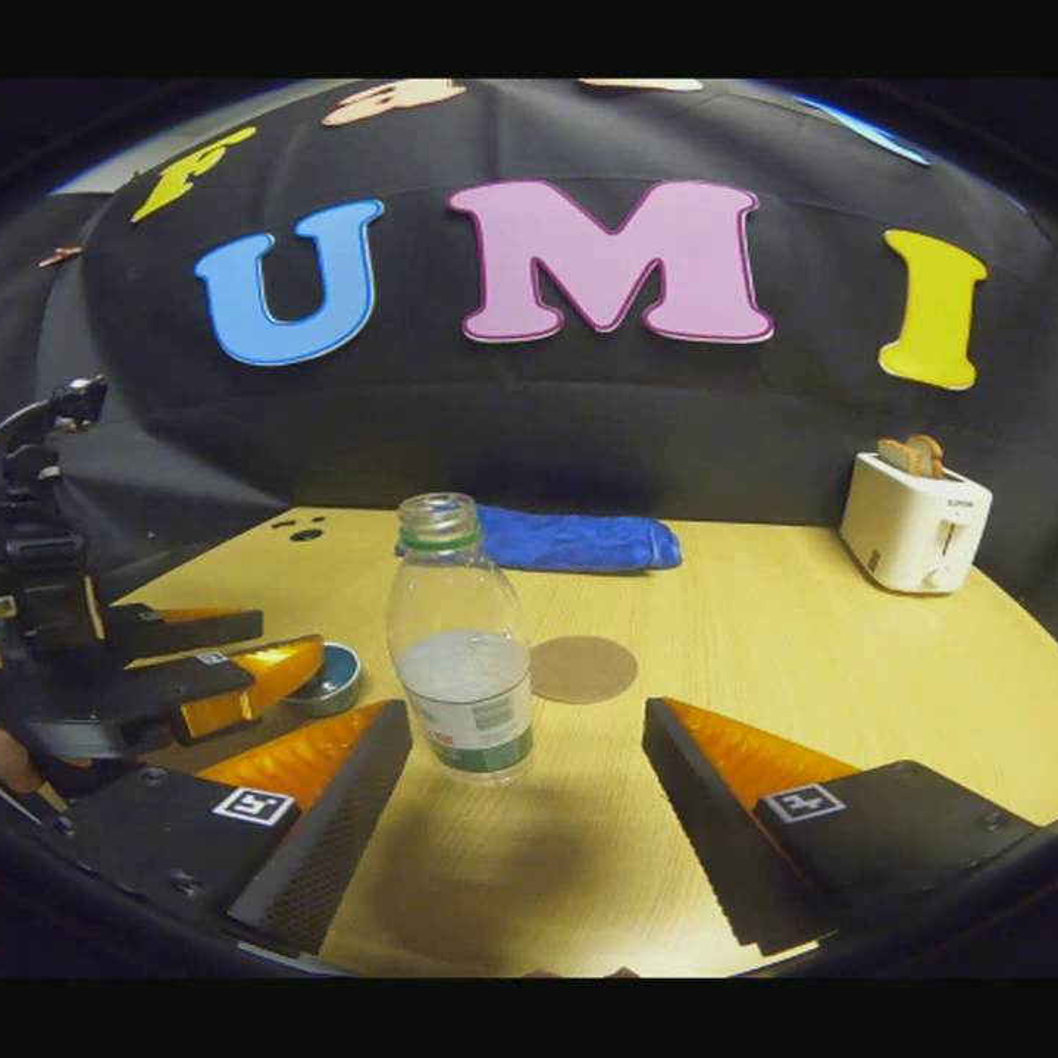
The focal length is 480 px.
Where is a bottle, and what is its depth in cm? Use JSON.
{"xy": [454, 634], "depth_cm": 21.0}
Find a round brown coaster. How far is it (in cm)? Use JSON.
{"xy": [585, 666], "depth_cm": 42.9}
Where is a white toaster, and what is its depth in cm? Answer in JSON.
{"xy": [911, 531], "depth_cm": 43.8}
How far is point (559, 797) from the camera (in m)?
0.29
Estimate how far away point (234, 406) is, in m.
0.73
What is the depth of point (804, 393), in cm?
55.1
